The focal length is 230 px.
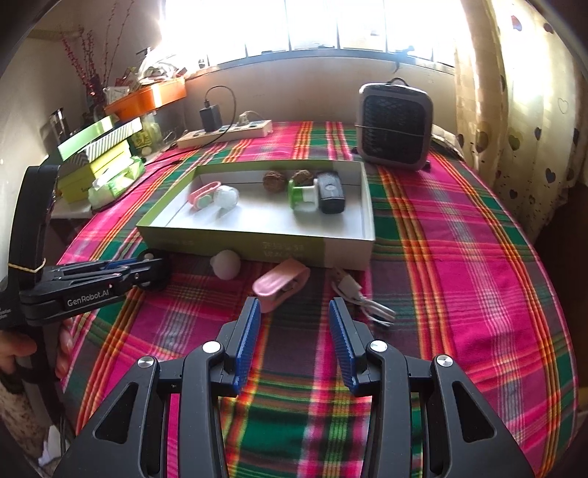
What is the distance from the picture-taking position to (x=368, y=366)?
72mm

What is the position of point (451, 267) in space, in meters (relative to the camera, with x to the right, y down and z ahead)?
(0.150, 0.020, 0.174)

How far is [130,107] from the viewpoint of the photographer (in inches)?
17.45

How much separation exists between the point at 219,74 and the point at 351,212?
2.134ft

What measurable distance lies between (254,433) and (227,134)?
0.549 meters

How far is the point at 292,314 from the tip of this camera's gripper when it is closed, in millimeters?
37

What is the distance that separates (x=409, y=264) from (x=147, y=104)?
27.86 inches

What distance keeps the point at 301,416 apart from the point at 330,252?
12.0cm

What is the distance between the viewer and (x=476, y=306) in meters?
0.142

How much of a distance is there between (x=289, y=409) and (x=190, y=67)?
0.857 m

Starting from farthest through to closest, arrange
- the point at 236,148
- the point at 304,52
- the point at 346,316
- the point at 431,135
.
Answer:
the point at 304,52, the point at 236,148, the point at 431,135, the point at 346,316

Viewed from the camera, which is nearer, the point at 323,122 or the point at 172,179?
the point at 172,179

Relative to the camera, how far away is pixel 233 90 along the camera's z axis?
0.565m

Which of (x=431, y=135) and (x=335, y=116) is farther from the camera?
(x=335, y=116)

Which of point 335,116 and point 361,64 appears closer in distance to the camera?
point 361,64

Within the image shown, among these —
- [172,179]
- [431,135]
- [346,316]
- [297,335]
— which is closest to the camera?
[346,316]

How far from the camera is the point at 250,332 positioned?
3.64 inches

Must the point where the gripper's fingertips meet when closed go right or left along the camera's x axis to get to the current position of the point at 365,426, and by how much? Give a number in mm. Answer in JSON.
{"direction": "right", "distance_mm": 43}

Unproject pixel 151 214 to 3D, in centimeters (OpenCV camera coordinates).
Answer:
(-16.4, -3.7, 22.4)

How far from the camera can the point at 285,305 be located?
16.9 centimetres

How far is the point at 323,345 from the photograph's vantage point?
0.143 metres

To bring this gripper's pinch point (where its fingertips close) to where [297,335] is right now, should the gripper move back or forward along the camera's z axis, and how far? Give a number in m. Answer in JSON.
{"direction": "forward", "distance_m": 0.021}

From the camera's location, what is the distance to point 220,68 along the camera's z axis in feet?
1.721

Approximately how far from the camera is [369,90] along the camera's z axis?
0.824 feet

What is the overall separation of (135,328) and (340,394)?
0.581 ft

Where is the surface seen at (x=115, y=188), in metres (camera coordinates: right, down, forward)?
(-0.351, -0.115, 0.336)

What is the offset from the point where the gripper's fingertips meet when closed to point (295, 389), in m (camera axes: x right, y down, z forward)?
(0.001, 0.054, -0.007)
